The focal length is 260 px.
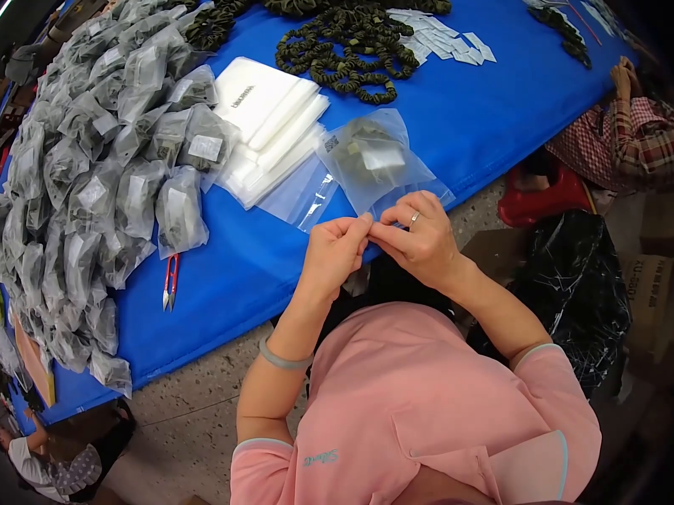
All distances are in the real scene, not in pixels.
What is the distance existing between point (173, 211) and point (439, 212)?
340 millimetres

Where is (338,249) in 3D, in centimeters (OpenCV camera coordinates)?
(0.1, -0.3, 26.9)

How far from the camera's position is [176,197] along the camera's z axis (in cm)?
30.2

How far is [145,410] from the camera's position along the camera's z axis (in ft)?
3.86

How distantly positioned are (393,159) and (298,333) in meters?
0.23

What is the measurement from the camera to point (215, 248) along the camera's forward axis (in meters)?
0.34

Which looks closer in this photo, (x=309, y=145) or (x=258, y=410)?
(x=258, y=410)

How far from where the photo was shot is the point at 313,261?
0.27 meters

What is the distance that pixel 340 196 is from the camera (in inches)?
13.73

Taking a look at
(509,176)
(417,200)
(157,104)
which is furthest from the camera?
(509,176)

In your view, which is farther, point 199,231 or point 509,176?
point 509,176

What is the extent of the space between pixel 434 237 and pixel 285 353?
206 millimetres

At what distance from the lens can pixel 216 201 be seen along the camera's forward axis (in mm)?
345

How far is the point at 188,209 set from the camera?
0.31 meters

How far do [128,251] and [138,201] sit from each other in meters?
0.09

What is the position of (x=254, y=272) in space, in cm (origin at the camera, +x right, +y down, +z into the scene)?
(-11.4, 2.8, 34.5)

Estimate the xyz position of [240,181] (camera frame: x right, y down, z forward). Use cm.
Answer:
(-13.6, -10.2, 34.2)

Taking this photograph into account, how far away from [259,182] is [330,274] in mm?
171

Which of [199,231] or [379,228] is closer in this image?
[379,228]

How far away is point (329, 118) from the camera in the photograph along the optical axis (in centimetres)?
33.8

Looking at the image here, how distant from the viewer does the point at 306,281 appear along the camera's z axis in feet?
0.90

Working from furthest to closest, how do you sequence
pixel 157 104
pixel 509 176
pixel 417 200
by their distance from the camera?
pixel 509 176, pixel 157 104, pixel 417 200

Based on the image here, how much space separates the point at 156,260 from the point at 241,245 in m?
0.16
